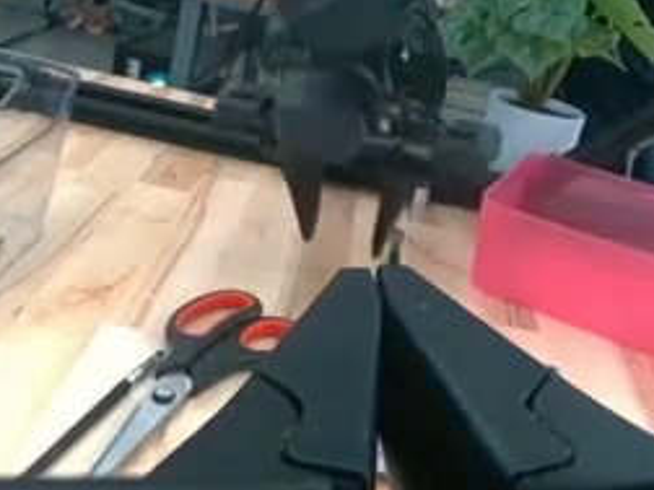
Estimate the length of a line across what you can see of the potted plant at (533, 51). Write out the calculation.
Physical size ≈ 16.4 cm
Opposite edges: (477, 74), (638, 9)
Apparent size = sqrt((638 - 477)^2 + (74 - 9)^2) = 174 px
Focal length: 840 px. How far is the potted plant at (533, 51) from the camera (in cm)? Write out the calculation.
Depth = focal length * physical size / apparent size = 840 * 16.4 / 174 = 79.2 cm
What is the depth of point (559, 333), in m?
0.59
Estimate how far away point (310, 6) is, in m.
0.43
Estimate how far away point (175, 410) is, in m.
0.41
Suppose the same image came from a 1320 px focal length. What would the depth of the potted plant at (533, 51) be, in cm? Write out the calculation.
Depth = focal length * physical size / apparent size = 1320 * 16.4 / 174 = 124.4 cm
